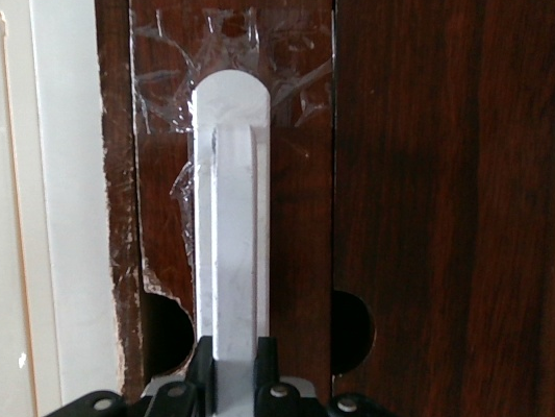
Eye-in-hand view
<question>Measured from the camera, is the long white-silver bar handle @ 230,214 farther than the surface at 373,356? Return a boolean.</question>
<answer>false</answer>
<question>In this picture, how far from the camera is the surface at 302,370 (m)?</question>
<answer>0.184 m</answer>
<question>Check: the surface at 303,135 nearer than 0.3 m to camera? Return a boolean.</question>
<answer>true</answer>
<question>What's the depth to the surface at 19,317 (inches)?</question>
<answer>7.0 in</answer>
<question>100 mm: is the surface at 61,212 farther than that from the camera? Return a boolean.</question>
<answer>true</answer>
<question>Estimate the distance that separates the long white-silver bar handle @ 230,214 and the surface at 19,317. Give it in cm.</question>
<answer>11.7 cm</answer>
